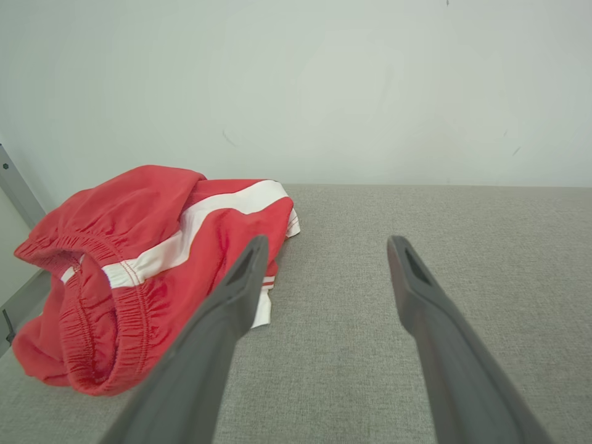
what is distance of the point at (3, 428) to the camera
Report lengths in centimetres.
22.2 centimeters.
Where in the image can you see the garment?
(134, 272)
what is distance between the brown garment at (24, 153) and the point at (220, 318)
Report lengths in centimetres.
Brown garment not found.
